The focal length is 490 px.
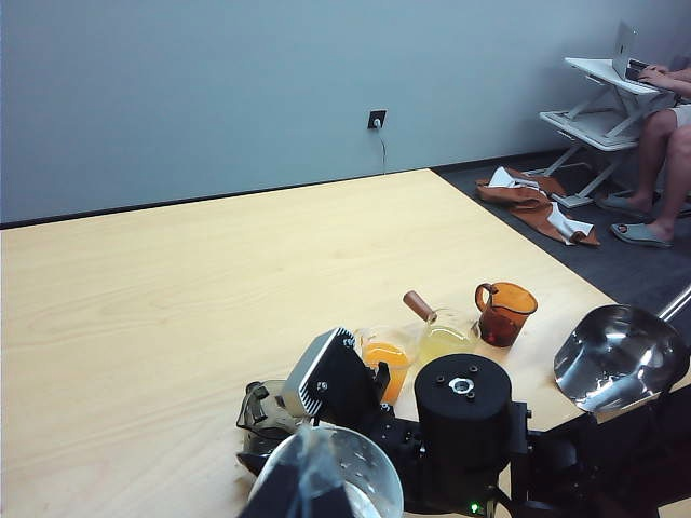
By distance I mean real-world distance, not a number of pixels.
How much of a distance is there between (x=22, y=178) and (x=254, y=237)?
1.421 metres

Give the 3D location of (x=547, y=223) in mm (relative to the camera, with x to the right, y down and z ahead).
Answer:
(1031, -194, 2622)

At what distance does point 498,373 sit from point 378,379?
13.1cm

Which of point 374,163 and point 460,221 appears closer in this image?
point 460,221

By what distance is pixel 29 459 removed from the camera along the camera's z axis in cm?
39.7

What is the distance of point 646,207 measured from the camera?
2791 mm

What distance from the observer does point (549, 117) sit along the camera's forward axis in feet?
9.404

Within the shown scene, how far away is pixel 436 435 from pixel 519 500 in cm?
6.9

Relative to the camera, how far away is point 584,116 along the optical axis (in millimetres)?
2914

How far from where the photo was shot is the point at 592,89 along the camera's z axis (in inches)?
121.41

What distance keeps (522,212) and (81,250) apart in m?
2.462

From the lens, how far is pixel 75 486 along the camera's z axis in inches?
15.26

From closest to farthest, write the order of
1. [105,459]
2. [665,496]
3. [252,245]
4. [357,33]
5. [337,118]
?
1. [665,496]
2. [105,459]
3. [252,245]
4. [357,33]
5. [337,118]

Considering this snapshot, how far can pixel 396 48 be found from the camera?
218.2 cm

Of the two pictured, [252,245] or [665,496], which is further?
[252,245]

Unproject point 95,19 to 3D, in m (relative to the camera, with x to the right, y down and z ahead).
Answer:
(-0.795, -0.738, 1.509)

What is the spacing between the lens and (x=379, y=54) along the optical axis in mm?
2153

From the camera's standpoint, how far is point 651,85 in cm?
240.1

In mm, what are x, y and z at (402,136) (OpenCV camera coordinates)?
(245, -639, 2528)

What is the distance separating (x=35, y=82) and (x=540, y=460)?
5.831 ft

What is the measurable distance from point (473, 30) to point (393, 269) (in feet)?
6.697

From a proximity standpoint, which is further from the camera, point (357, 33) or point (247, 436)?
point (357, 33)

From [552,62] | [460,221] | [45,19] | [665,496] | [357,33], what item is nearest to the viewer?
[665,496]
